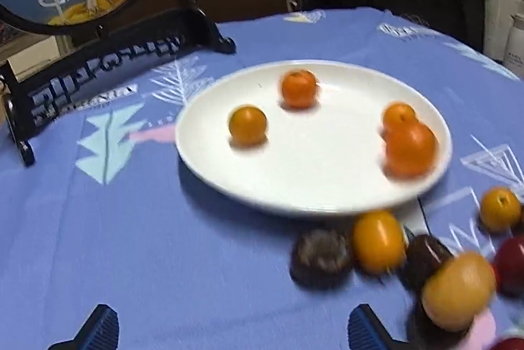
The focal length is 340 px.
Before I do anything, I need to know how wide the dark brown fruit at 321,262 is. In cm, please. roughly 3.9 centimetres
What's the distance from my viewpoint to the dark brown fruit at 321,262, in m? roughly 0.201 metres
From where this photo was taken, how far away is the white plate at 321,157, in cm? roughly 29.2 centimetres
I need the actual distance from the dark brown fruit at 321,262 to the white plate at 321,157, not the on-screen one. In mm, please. roughly 125 millimetres
